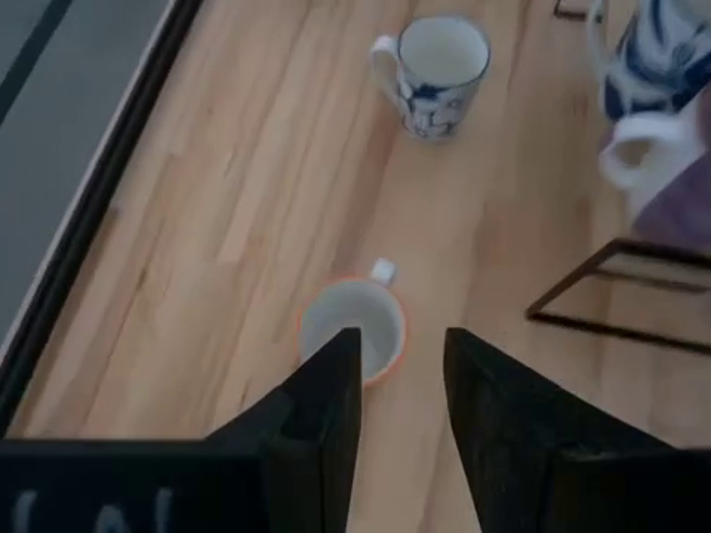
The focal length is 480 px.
(1) Please tell me the depth of the spot at <513, 345> as seen from the camera. Give it in m. Round it. Digits only.
Solution: 0.46
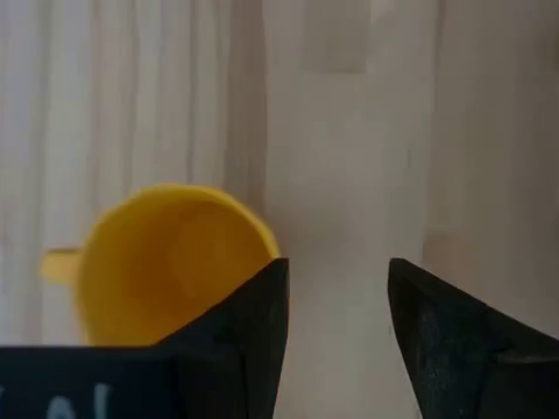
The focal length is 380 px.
(2) Please tell me the depth of the spot at <15, 80> as seen from the camera. Give it in m. Round it. Digits only.
Solution: 0.26
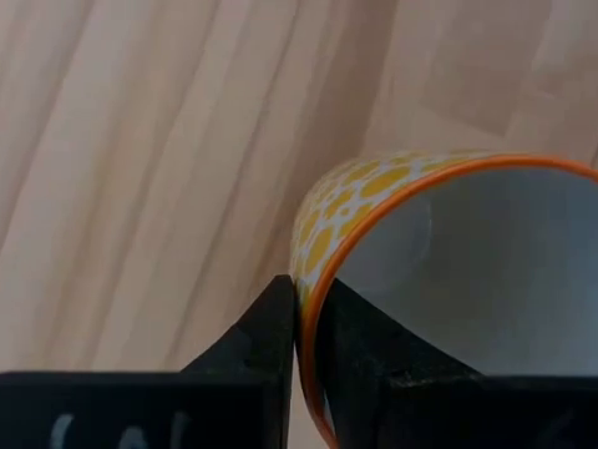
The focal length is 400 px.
(3) Please tell me the depth of the spot at <51, 36> as seen from the camera. Give it in m. Round it. Digits only.
Solution: 0.19
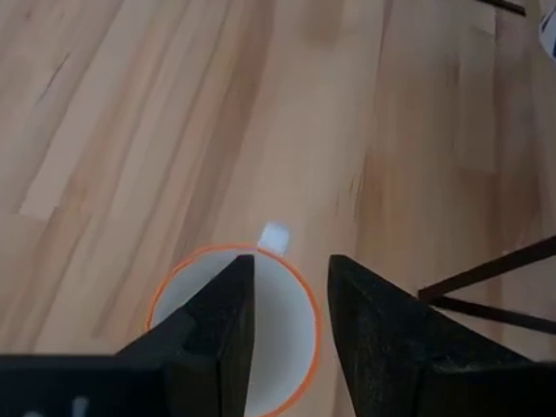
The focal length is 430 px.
(4) Please tell me the depth of the spot at <262, 117> as seen from the camera. Give it in m. Round it. Digits only.
Solution: 0.38
